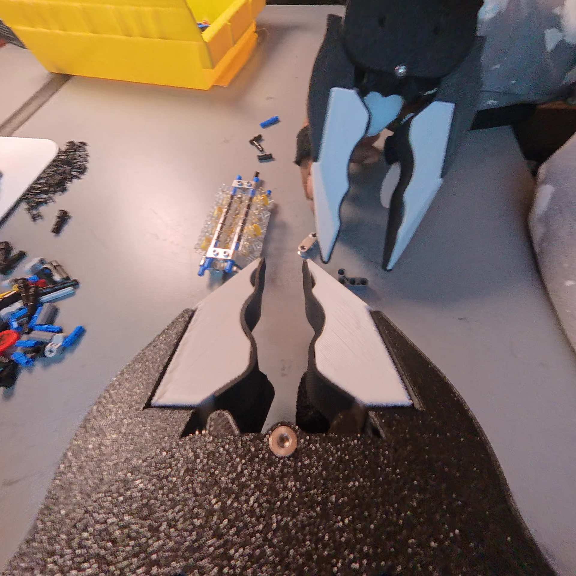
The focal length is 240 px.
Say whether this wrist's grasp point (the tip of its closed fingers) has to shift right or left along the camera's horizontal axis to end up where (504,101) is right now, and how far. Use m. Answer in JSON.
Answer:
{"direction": "right", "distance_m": 0.228}

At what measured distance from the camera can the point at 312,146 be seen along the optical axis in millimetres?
148

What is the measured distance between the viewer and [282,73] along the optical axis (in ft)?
1.117

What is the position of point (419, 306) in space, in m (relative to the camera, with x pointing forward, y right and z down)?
(0.181, 0.099, 0.014)

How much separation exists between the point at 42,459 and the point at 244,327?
0.548ft

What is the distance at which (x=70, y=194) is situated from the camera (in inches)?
9.64

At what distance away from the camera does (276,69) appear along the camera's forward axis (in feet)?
1.135

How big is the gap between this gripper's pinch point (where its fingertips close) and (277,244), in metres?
0.063

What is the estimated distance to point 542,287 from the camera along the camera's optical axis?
0.183 meters

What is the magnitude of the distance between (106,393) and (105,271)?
17.5 cm

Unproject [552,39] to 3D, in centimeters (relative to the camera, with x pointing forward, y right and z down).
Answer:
(21.1, 23.1, -21.6)

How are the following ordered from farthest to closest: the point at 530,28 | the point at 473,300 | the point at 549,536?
the point at 530,28
the point at 473,300
the point at 549,536

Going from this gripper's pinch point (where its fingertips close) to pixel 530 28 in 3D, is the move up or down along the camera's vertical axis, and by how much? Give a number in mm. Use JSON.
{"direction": "up", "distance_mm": 206}

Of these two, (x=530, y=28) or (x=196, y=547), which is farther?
(x=530, y=28)

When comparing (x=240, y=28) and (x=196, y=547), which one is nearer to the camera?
(x=196, y=547)

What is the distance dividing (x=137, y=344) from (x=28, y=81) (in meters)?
0.472

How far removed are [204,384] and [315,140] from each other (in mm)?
146

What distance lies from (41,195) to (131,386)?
29.7 cm

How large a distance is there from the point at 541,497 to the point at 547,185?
213mm

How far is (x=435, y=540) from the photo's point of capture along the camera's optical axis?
1.56 inches

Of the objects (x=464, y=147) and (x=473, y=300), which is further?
(x=464, y=147)

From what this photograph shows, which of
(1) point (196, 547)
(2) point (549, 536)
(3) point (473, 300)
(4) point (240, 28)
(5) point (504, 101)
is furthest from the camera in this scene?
(4) point (240, 28)

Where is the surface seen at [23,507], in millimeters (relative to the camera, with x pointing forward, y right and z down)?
(134, -146, 121)

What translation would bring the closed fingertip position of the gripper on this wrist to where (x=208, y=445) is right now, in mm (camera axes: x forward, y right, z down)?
(-102, -17, 48)

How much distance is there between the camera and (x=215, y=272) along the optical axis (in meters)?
0.199

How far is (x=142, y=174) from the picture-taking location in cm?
25.5

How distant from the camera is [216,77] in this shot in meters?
0.328
